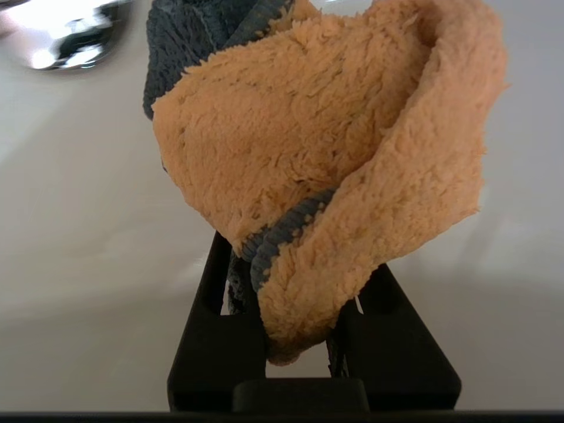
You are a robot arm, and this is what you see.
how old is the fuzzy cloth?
i can't tell how old the cloth is from a photo.
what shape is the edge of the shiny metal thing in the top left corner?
its visible edge is curved and rounded.
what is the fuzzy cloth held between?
the black gripper fingers
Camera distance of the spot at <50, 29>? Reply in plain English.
That's 177 mm.
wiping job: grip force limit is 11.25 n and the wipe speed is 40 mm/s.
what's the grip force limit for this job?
the grip force limit is 11.25 n.
